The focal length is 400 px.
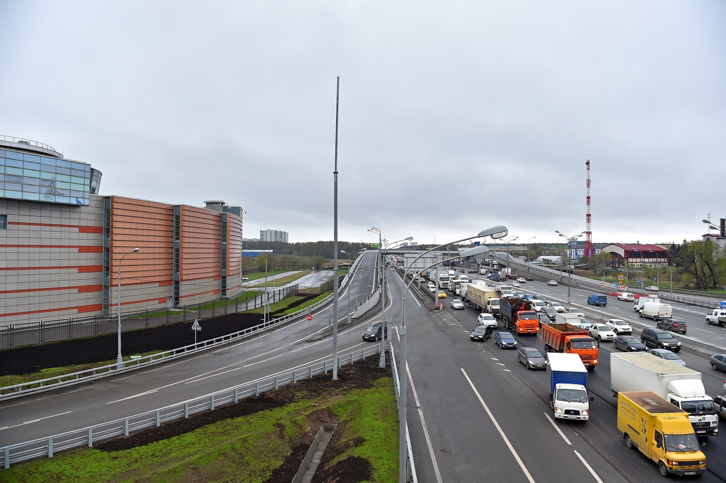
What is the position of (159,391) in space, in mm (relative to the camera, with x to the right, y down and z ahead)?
(-12699, 9344, 25156)

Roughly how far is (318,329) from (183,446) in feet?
104

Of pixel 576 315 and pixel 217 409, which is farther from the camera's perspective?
pixel 576 315

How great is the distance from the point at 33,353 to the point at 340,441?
30.8 meters

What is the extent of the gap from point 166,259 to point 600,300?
63.0 m

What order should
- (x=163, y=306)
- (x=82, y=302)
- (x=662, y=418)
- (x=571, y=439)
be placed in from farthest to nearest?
(x=163, y=306) > (x=82, y=302) > (x=571, y=439) > (x=662, y=418)

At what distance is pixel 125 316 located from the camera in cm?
5034

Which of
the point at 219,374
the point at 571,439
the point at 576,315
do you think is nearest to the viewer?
the point at 571,439

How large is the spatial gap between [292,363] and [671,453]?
79.7ft

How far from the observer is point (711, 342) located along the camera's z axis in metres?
34.4

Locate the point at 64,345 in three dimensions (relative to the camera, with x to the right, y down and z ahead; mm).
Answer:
(-27082, 9473, 36594)

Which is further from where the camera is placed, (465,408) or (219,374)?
(219,374)

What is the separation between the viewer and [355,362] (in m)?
30.9

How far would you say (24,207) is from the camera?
4344 centimetres

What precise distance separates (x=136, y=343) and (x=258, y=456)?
90.2ft

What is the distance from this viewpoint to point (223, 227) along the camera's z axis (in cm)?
7725

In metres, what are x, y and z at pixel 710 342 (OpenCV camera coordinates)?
(29.68, 8.60, 34.41)

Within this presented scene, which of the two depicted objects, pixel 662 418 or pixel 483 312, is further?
pixel 483 312

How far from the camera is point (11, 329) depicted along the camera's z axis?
36.7m

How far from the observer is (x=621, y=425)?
16828 millimetres

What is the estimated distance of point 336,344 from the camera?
25609 mm

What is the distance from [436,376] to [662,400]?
1297 cm

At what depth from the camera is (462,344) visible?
3638cm
